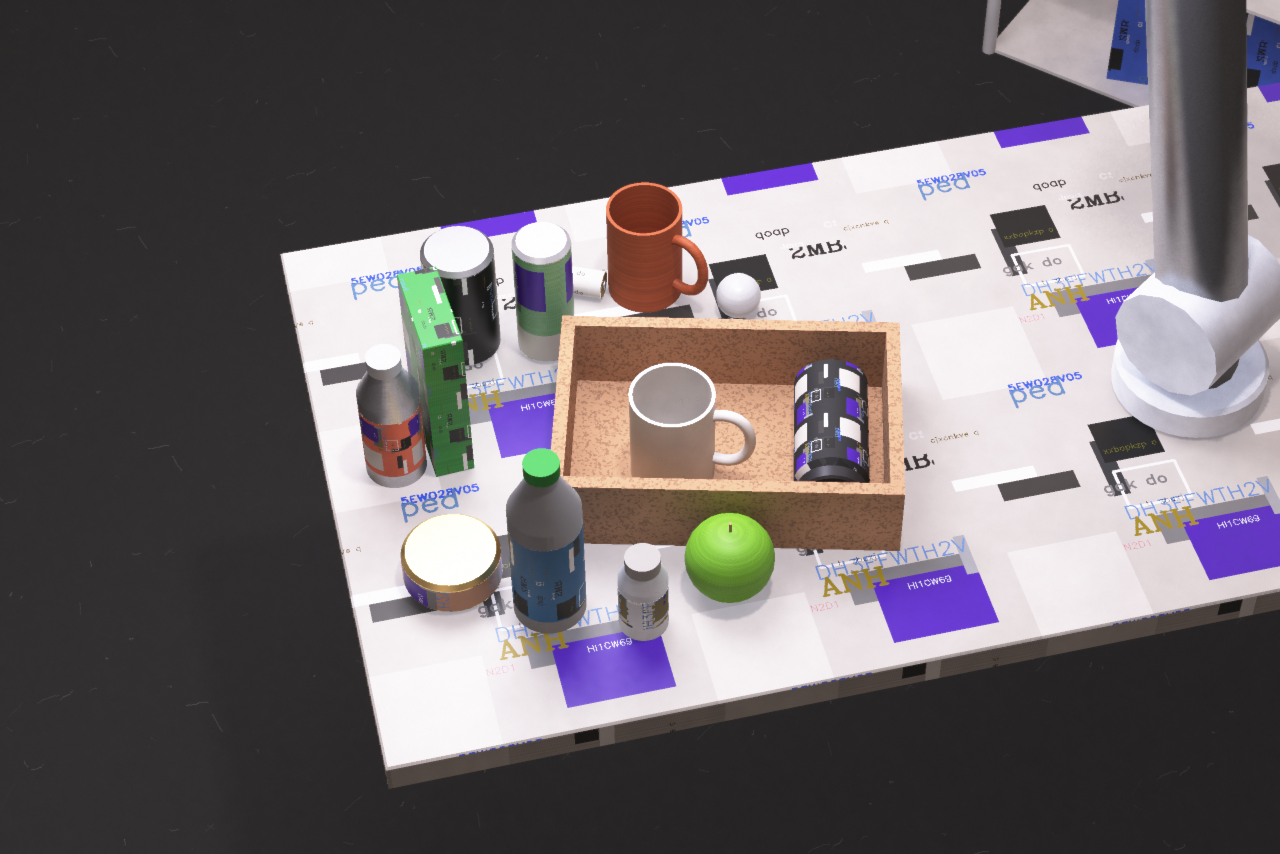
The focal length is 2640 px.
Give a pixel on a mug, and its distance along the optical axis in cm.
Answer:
(679, 425), 223.4 cm

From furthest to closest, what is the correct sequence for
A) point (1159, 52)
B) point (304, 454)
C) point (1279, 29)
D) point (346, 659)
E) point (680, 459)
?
point (1279, 29), point (304, 454), point (346, 659), point (680, 459), point (1159, 52)

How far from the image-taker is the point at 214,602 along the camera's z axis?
3024 mm

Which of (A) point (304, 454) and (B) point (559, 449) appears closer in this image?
(B) point (559, 449)

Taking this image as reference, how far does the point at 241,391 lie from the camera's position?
3.241 meters

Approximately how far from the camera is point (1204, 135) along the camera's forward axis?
2151 mm

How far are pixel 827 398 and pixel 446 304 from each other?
1.118 feet

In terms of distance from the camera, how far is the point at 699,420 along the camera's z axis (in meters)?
2.238

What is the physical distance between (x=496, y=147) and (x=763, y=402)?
4.063 feet

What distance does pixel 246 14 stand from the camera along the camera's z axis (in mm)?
3720

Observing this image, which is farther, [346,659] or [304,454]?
[304,454]

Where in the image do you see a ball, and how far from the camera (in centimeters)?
(738,295), 242.4 centimeters

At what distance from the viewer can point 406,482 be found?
2.321m

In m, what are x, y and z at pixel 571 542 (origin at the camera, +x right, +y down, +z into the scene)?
(-0.055, 0.094, 2.139)

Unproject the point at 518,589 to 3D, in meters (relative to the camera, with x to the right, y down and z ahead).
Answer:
(-0.101, 0.135, 2.188)

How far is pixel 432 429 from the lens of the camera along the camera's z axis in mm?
2283

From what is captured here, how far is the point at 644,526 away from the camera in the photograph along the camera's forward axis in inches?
88.89

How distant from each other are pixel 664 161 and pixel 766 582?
1.384 m

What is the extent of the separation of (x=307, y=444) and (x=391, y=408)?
953mm
